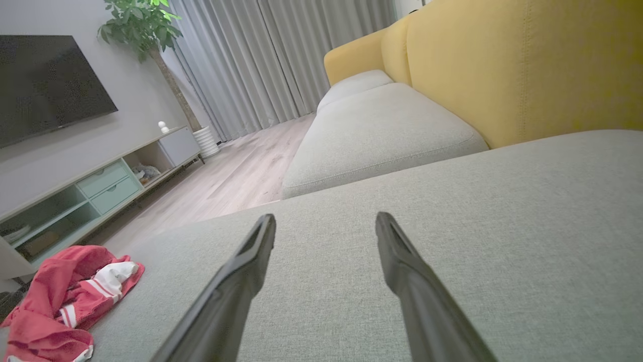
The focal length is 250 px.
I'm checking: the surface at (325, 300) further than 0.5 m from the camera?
No.
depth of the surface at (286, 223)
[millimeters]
It's roughly 423 mm from the lens.
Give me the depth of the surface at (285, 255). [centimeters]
Maybe 34.6 cm.
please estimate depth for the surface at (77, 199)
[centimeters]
The camera is 177.2 cm from the surface at (77, 199).
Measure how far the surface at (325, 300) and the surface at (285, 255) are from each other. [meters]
Roughly 0.104 m.
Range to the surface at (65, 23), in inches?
84.0 in from the camera.
